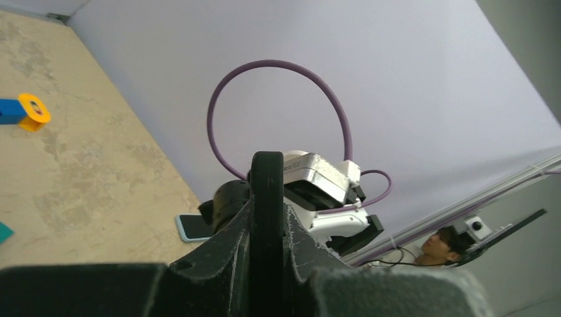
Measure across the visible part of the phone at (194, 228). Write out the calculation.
Actual size: about 7.8 cm
Edge pixels: (194, 214), (194, 242)
Apparent size = 242 - 214 = 28 px
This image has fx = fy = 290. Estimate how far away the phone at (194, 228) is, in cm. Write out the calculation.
Depth = focal length * actual size / apparent size = 290 * 7.8 / 28 = 80.8 cm
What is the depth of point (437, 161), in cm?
76.9
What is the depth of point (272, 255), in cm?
10.0
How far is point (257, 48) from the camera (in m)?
0.761
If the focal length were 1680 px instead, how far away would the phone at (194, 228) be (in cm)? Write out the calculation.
Depth = focal length * actual size / apparent size = 1680 * 7.8 / 28 = 468.0 cm
